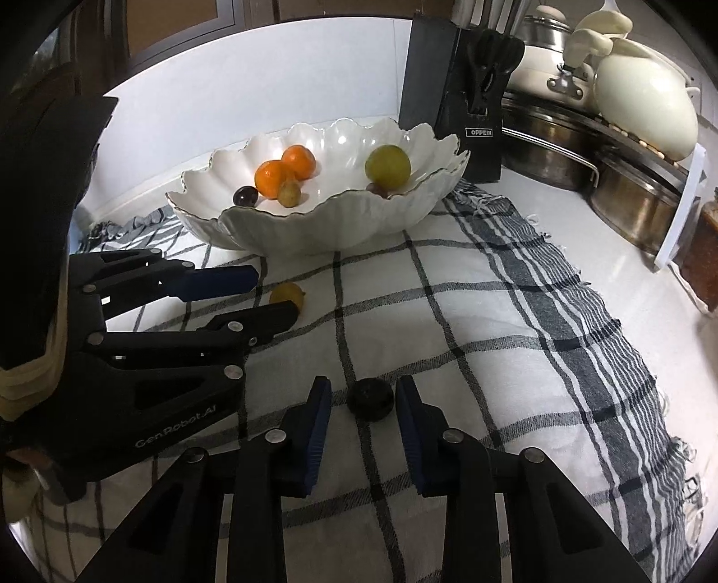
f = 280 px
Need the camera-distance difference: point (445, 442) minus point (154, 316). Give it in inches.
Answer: Approximately -4.8 in.
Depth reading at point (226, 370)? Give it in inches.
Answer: Approximately 3.4 in.
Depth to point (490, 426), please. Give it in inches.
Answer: Approximately 4.4 in.
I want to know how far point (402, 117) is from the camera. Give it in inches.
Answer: Approximately 13.9 in.
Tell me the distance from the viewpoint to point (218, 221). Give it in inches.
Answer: Approximately 6.1 in.
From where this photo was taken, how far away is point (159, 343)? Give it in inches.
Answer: Approximately 3.1 in.
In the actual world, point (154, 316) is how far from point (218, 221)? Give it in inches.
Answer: Approximately 4.3 in.
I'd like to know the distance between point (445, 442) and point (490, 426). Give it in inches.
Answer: Approximately 2.6 in.
